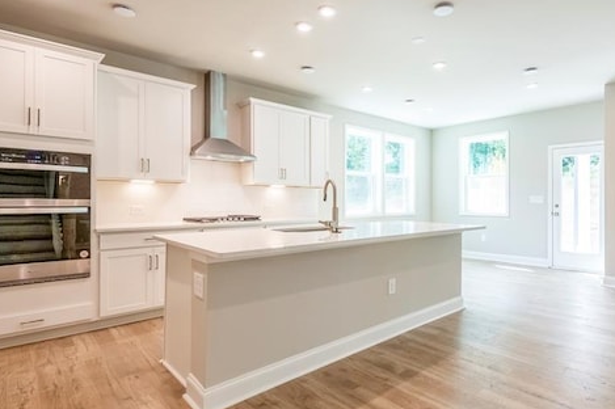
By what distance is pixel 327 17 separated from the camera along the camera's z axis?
313cm

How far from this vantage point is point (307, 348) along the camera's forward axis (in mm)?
2582

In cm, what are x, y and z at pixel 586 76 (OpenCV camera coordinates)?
(355, -162, 431)

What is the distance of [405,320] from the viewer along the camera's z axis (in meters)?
3.23

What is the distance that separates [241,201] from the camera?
5.16 m

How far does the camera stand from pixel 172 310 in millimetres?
2643

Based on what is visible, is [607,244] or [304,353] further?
[607,244]

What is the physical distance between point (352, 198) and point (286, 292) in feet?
14.1

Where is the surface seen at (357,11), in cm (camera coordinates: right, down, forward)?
(42, -159, 299)

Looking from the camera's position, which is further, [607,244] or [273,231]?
[607,244]

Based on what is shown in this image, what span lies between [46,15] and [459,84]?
4484 mm

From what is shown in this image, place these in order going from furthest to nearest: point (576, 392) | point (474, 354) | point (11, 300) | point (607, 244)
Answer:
point (607, 244)
point (11, 300)
point (474, 354)
point (576, 392)

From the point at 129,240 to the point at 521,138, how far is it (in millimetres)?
6360

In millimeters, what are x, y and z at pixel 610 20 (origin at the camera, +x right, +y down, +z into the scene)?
(2610, -1588, 2886)

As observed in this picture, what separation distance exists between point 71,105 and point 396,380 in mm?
3432

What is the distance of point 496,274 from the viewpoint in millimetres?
5481

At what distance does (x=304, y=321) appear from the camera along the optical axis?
101 inches

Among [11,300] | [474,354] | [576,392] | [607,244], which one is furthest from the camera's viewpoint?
[607,244]

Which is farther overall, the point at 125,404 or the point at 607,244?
the point at 607,244

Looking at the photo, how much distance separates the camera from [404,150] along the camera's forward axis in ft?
24.7

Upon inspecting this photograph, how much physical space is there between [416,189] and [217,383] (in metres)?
6.25

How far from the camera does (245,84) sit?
202 inches

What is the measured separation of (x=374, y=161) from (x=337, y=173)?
1.01 metres
